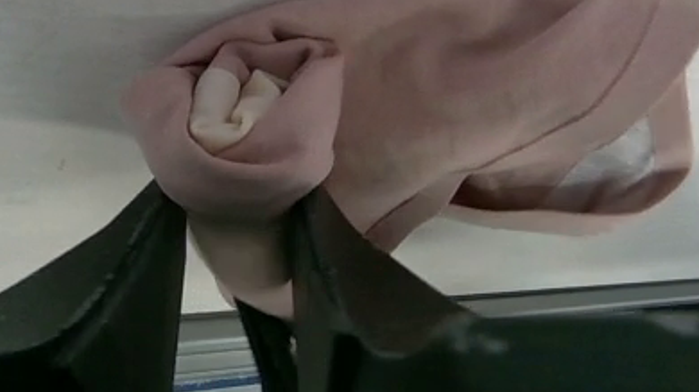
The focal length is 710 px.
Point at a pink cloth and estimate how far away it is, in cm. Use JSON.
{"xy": [506, 102], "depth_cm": 14.0}
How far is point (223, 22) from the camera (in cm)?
12.7
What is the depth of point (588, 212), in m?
0.183
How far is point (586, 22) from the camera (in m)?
0.132
